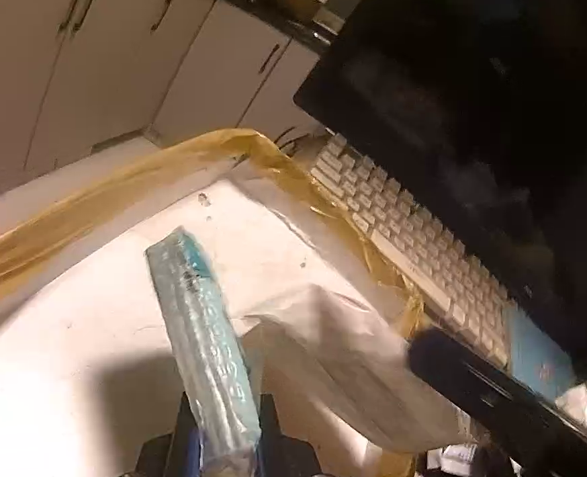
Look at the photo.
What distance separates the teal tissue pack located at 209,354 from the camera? 10.5 cm.
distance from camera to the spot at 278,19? 148.0 cm.
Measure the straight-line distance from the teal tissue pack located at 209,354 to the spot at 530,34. 43.0 cm.
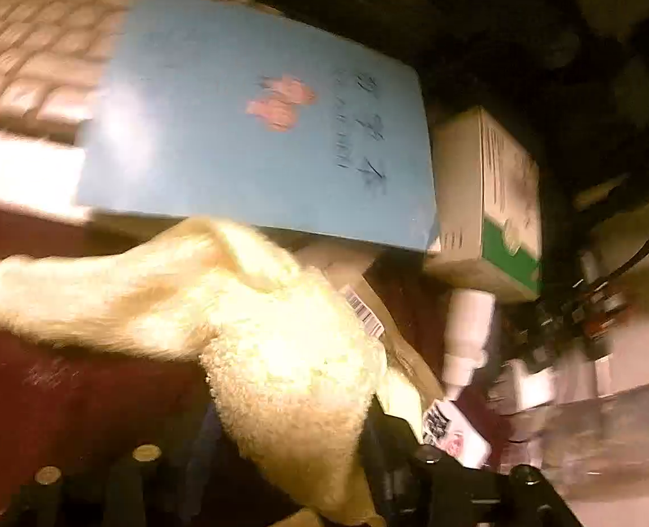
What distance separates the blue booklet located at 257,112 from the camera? 13.1 cm.
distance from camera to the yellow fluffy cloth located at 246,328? 9.5 cm.
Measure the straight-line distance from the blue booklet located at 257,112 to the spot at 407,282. 11.5 cm.
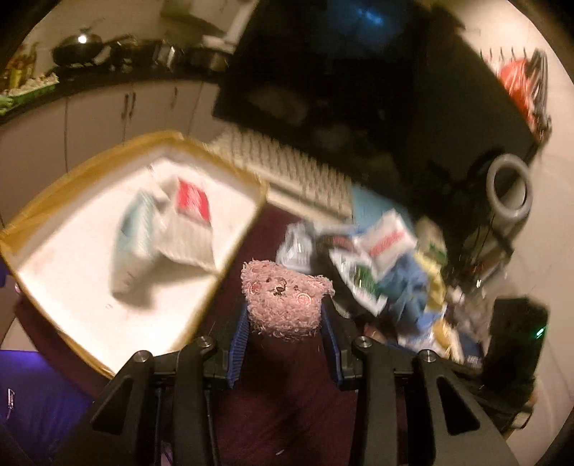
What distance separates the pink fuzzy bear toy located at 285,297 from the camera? 11.3 cm.
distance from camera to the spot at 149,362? 6.2 cm.
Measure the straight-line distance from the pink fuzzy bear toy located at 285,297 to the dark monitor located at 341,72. 41.2 cm.
